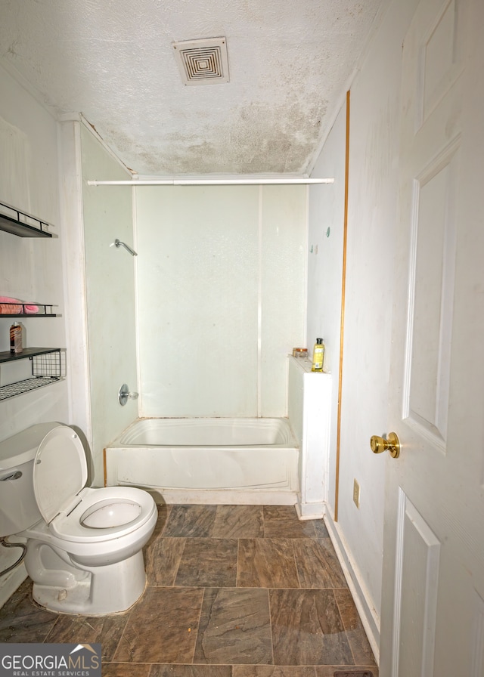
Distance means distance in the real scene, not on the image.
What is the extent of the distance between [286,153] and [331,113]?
0.54 m

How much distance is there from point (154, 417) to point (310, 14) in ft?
9.19

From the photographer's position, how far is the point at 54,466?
1527mm

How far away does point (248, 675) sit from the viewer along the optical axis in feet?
3.94

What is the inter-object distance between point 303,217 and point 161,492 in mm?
2466

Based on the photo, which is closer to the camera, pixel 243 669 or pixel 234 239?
pixel 243 669

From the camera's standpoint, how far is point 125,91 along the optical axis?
67.2 inches

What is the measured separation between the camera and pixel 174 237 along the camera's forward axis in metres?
2.82

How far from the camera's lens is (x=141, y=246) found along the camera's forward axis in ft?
9.29

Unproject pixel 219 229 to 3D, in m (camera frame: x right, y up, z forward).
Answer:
(-0.19, 0.95, 2.81)

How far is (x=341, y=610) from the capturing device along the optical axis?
4.76 feet

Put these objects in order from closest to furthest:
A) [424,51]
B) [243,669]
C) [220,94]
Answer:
[424,51]
[243,669]
[220,94]

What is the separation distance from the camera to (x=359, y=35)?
4.42 feet

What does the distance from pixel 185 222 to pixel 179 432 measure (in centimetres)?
185

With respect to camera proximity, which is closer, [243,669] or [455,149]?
[455,149]

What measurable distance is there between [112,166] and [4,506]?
2.23m

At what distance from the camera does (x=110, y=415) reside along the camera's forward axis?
2334 millimetres

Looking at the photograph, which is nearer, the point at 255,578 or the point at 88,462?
the point at 255,578

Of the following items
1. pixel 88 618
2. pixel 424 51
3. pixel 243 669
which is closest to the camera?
pixel 424 51

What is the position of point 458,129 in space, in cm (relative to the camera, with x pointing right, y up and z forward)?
(40, 38, 59)

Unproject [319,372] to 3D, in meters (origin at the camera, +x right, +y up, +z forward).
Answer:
(0.50, -0.22, 2.08)

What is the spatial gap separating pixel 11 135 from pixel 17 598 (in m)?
2.21

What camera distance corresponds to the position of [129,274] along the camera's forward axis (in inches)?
108
